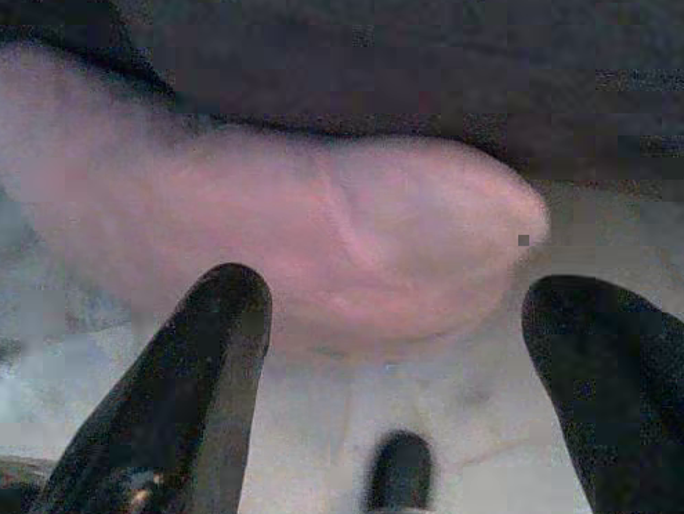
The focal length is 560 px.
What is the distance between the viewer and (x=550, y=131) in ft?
0.936

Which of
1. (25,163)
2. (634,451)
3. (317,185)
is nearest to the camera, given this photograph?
(634,451)

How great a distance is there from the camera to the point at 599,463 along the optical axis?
7.8 cm

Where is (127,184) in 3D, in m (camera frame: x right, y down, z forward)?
(-0.145, -0.049, 0.371)

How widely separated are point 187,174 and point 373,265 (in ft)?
0.439

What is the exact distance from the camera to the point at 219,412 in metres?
0.067

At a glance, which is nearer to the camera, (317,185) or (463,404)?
(317,185)

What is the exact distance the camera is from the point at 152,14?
27.1cm

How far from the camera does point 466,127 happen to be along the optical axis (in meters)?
0.299

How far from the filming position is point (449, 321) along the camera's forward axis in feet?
1.463

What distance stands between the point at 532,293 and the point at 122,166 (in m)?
0.333

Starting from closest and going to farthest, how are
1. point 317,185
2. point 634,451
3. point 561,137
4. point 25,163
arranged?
1. point 634,451
2. point 561,137
3. point 317,185
4. point 25,163

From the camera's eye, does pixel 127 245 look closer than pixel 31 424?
Yes

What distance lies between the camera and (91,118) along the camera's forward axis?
0.375m

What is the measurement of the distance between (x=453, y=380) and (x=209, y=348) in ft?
1.914

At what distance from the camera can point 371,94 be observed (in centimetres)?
28.9

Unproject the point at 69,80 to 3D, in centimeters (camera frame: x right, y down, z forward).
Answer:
(-18.7, -12.1, 37.6)

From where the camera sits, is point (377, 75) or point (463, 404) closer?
point (377, 75)

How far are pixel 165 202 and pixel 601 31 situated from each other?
0.269 meters

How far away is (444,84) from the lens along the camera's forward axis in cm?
26.7

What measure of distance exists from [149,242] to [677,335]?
0.369m

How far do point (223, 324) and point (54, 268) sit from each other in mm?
736

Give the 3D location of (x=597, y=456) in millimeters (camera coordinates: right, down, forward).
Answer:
(36, 28, 78)
